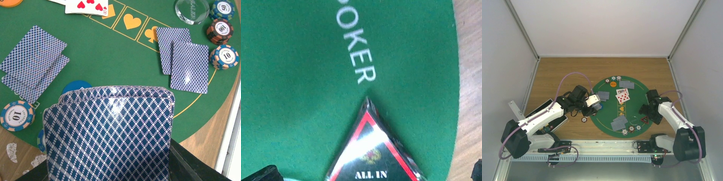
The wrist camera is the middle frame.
**Question:** How far is the triangle marker at (375, 159) away from point (388, 34) in inches?
**Answer:** ~2.6 in

**Question:** Distance of the mat at (271, 56) from the lens in inches?
**Answer:** ~4.3 in

**Question:** How far does the camera sit from the triangle marker at (375, 159) in inches?
**Answer:** ~4.4 in

**Question:** How far does the camera sit from point (388, 34) in inches?
**Answer:** ~4.0 in

